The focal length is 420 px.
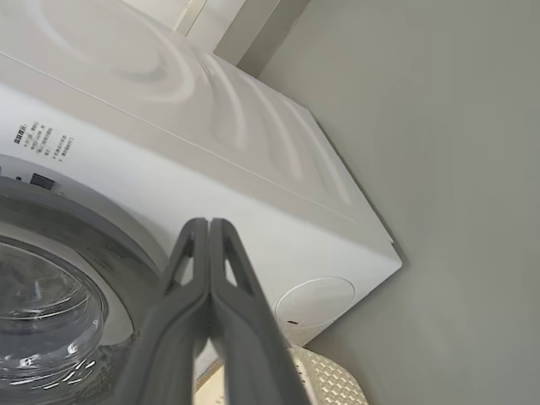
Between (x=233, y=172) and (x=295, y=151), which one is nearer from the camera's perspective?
(x=233, y=172)

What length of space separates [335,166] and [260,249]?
8.90 inches

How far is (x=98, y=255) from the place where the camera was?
0.365 m

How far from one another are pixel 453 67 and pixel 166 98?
0.399 metres

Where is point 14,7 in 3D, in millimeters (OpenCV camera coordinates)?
(-265, -203, 380)

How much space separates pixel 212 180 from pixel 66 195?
0.136m

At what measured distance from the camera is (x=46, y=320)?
523 millimetres

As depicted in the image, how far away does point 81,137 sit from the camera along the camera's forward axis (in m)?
0.334

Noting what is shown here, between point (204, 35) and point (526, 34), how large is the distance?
0.775 metres

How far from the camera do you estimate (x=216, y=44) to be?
111.3cm

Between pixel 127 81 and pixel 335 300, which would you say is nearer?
pixel 127 81

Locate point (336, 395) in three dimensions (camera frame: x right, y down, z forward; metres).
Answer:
(0.067, 0.202, 0.479)

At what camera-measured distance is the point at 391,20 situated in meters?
0.738

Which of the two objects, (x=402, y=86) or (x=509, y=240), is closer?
(x=509, y=240)

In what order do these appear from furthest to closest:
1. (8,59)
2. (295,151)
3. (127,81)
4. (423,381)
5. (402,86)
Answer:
(402,86)
(295,151)
(423,381)
(127,81)
(8,59)

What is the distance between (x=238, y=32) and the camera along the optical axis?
1043mm

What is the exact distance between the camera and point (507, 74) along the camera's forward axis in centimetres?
53.0

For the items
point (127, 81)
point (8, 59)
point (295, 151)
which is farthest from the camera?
point (295, 151)

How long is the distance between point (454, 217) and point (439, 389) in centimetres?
18.5

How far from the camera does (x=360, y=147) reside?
697mm

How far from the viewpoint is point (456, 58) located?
0.599 meters

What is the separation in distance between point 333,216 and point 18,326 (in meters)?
0.429

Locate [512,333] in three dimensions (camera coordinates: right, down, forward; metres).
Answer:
(0.223, 0.120, 0.442)
